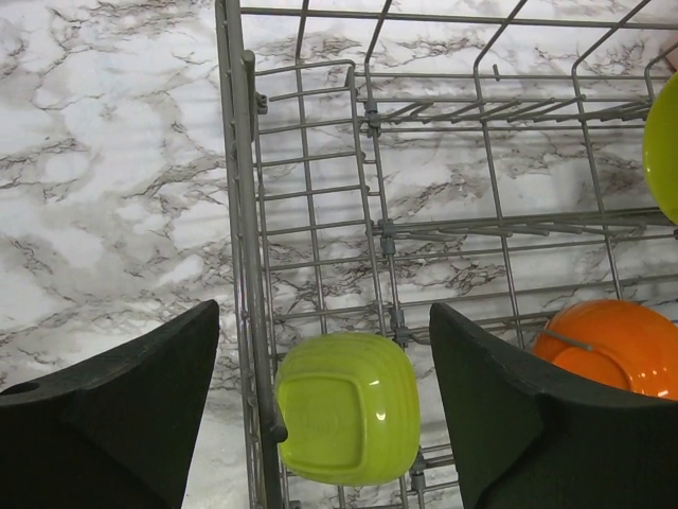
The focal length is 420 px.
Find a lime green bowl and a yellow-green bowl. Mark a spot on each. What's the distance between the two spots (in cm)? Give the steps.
Lime green bowl: pixel (346, 398), depth: about 25.1 cm
Yellow-green bowl: pixel (660, 140), depth: about 30.5 cm
Gap across the image: about 29.0 cm
Depth gap = 30.5 - 25.1 = 5.4 cm
Distance = sqrt(gap across the image^2 + depth gap^2) = sqrt(29.0^2 + 5.4^2) = 29.5 cm
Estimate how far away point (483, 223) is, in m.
0.41
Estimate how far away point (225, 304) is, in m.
0.36
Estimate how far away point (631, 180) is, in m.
0.45
